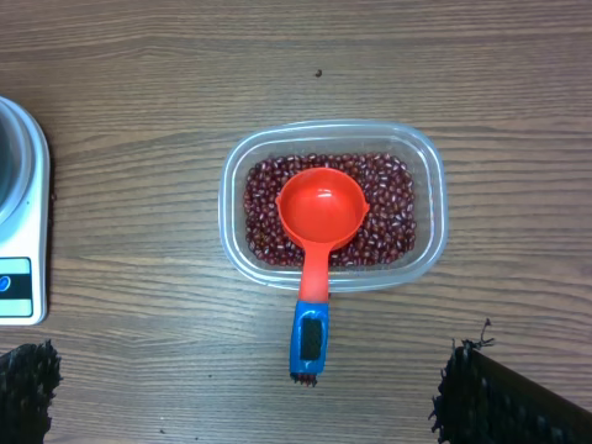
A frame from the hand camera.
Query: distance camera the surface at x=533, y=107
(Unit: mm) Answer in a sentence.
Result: The surface at x=533, y=107 sits about 371 mm away.
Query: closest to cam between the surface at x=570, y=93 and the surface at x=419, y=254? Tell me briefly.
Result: The surface at x=419, y=254, by the look of it.
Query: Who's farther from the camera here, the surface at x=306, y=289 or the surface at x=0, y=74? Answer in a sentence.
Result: The surface at x=0, y=74 is more distant.
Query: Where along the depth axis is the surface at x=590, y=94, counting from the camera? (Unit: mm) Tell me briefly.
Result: 371 mm, roughly.
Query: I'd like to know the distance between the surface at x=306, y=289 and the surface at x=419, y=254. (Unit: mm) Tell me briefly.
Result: About 84 mm, straight-line.
